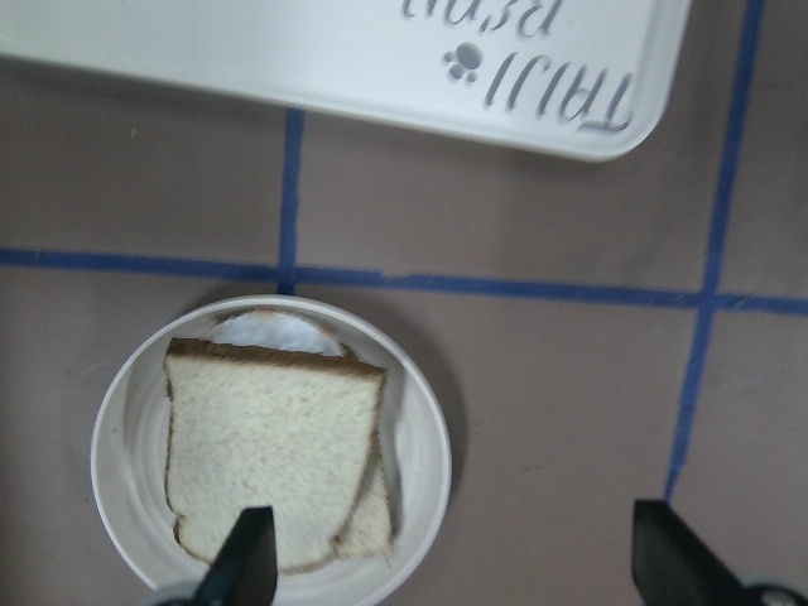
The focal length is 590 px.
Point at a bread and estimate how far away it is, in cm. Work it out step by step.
Location: (273, 426)
Endpoints: (170, 444), (363, 472)
Size in the image = sqrt((363 - 170)**2 + (472 - 444)**2) = 195 px
Real size ~ 10.1 cm
Depth = focal length * real size / size in the image = 590 * 10.1 / 195 = 30.6 cm
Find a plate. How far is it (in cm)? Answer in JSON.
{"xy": [130, 436], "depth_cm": 33.8}
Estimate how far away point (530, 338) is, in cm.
34.5
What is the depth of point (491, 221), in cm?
33.3
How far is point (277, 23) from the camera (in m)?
0.310
